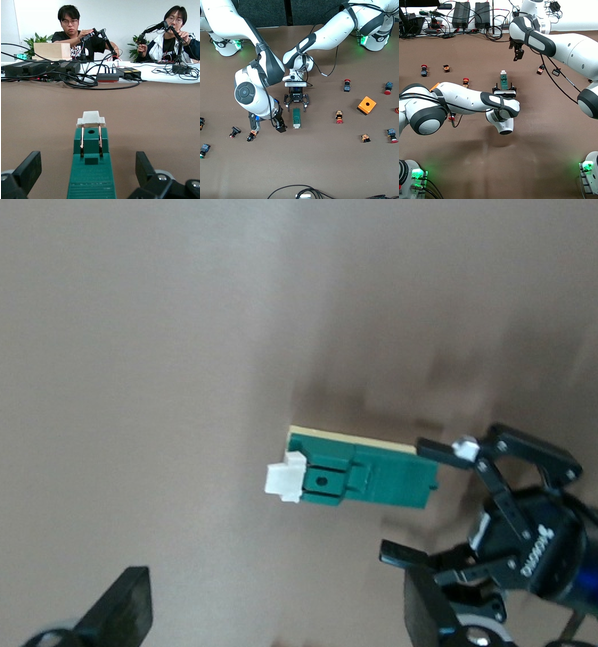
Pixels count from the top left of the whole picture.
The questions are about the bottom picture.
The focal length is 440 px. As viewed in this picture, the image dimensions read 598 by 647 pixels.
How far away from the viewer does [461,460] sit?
0.30 meters

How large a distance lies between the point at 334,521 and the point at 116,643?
0.29 metres

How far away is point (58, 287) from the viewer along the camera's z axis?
331mm

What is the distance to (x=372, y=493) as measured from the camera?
35.0 cm

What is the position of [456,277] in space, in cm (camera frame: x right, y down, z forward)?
(11.6, -10.7, 32.1)

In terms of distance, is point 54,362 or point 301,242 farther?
point 54,362

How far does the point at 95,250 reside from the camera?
0.32 metres

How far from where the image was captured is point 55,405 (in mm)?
365

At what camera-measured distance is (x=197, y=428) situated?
368 mm

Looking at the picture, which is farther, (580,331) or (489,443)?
(580,331)

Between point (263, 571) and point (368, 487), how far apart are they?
0.14m

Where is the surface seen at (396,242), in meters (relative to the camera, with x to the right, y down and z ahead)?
(0.070, -0.130, 0.314)

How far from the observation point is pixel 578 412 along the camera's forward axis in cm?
35.5

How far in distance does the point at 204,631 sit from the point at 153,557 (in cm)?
10.0

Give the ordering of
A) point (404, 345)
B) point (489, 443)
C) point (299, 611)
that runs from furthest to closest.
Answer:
point (299, 611) → point (404, 345) → point (489, 443)

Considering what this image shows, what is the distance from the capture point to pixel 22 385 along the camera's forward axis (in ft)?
1.18

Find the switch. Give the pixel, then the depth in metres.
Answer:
(355,476), 0.346 metres

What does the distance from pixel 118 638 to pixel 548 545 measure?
272mm
